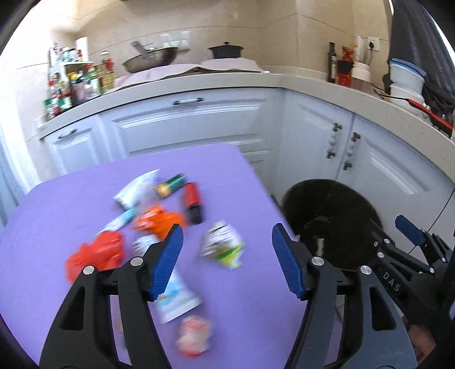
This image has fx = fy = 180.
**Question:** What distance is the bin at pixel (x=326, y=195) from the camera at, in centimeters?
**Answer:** 43.2 centimeters

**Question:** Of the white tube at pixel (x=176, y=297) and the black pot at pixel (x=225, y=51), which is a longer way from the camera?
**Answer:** the black pot

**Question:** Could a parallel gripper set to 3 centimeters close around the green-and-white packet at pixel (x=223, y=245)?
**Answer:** no

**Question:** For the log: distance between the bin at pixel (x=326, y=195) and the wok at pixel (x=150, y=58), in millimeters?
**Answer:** 901 millimeters

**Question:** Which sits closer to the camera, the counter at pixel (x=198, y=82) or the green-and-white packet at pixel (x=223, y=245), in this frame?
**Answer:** the green-and-white packet

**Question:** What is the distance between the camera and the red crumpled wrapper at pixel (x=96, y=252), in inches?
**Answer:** 5.7 inches

